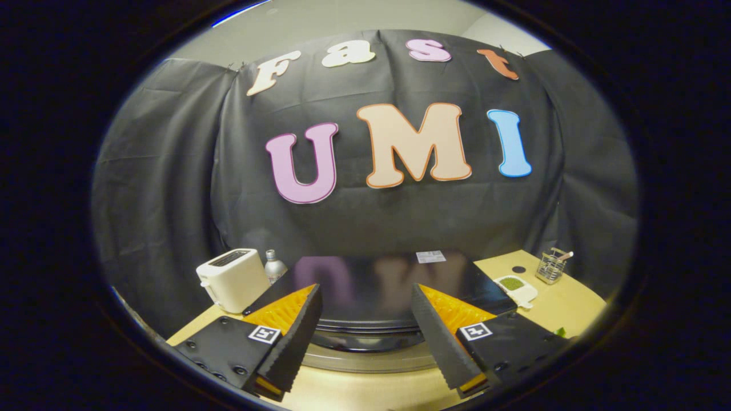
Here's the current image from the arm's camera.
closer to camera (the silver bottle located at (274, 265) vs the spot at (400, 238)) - the silver bottle located at (274, 265)
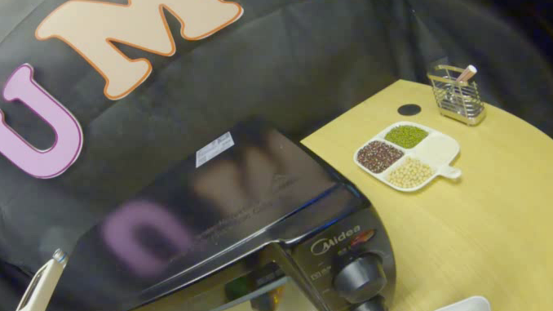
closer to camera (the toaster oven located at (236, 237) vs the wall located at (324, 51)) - the toaster oven
